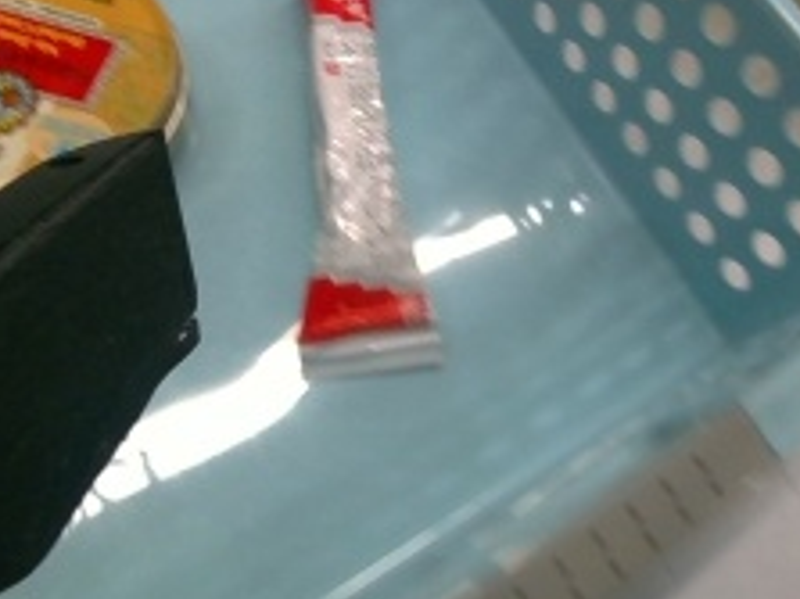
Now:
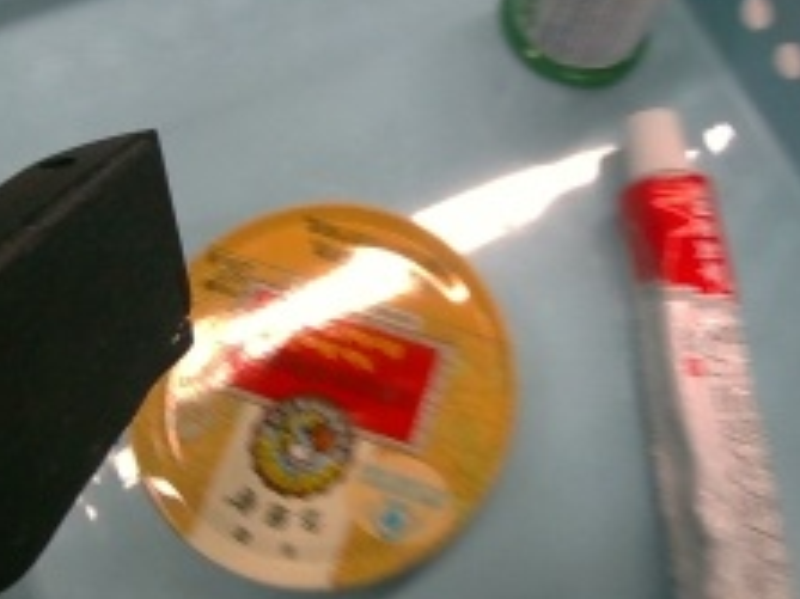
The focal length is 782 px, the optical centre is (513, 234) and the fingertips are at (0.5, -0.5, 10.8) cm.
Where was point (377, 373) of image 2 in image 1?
[61, 56]
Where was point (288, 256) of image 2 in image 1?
out of view
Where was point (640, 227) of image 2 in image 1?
out of view
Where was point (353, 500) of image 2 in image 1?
[32, 138]
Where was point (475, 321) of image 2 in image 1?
[146, 24]
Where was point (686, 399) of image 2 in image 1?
[324, 90]
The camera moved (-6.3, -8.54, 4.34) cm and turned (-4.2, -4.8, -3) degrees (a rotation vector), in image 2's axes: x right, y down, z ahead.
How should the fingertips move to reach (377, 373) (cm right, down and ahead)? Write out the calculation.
Same point in image 1: (61, 56)
Lens distortion: small
Corrected for the turn = (61, 56) rotated by (4.2, 4.8, 3) degrees = (148, -18)
Disparity in y = -18 - 373 = -391 px
Pixels from centre = -18 - 234 = -252 px
Depth = (focal length × move down - pixels from centre × move ahead) / disparity = (782 × (-8.54) - (-252) × 4.34) / (-391) = (-6678.28 - (-1093.68)) / (-391) = -5584.6 / (-391) = 14.3 cm
Right of the camera = (x - centre x) × depth / focal length = (377 - 513) × 14.3 / 782 = -2.5 cm
Down from the camera = (y - centre y) × depth / focal length = (373 - 234) × 14.3 / 782 = 2.5 cm
From the fingertips = (right, down, depth) - fingertips = (-2.5, 2.5, 14.3) - (0.5, -0.5, 10.8) = (-3.0, 3.0, 3.5) cm
Between the fingers? no
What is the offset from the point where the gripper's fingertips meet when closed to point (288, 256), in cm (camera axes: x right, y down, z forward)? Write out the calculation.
Same point in image 1: out of view, so can't triangulate
Depth ≈ 14.6 cm
Right of the camera = (x - centre x) × depth / focal length = (288 - 513) × 14.6 / 782 = -4.2 cm
Down from the camera = (y - centre y) × depth / focal length = (256 - 234) × 14.6 / 782 = 0.4 cm
From the fingertips = (right, down, depth) - fingertips = (-4.2, 0.4, 14.6) - (0.5, -0.5, 10.8) = (-4.7, 0.9, 3.8) cm
Between the fingers? no
